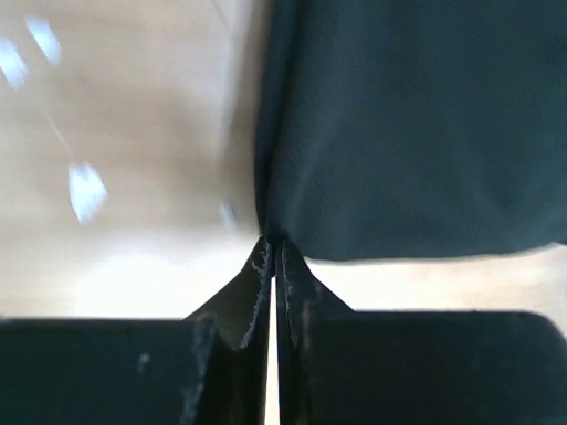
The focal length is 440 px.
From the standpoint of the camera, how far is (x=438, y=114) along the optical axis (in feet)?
0.509

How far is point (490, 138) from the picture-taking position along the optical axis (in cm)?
17.1

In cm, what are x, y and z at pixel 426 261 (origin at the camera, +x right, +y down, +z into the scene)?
(6.5, 2.2, 19.8)

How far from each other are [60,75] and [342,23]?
0.259 ft

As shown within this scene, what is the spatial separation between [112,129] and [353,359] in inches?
4.41

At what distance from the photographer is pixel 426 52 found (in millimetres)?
141

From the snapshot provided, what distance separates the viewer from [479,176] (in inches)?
7.01

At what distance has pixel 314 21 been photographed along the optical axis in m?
0.122

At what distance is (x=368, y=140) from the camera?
0.149 meters

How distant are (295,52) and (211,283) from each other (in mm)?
93

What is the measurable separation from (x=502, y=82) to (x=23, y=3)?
0.156 meters

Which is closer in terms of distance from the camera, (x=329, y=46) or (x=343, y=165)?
(x=329, y=46)

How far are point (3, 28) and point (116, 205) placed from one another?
0.058 metres

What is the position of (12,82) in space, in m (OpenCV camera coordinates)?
(-0.070, -0.034, 0.110)

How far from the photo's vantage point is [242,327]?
7.8 centimetres

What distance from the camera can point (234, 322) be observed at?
0.081m

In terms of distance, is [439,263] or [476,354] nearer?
[476,354]

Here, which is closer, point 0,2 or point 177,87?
point 0,2

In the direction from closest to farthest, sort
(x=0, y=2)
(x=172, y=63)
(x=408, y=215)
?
(x=0, y=2)
(x=172, y=63)
(x=408, y=215)

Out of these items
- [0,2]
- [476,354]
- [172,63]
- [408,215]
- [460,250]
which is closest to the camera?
[476,354]

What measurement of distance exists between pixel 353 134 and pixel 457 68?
0.146 ft

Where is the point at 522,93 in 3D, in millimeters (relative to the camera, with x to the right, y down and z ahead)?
(93, -47, 166)

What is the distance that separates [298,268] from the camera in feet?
0.381
